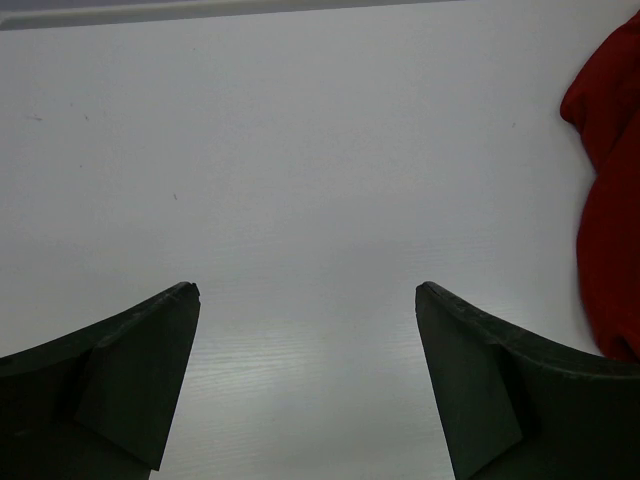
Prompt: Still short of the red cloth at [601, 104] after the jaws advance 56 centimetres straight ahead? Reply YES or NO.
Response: NO.

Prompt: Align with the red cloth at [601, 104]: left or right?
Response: Right.

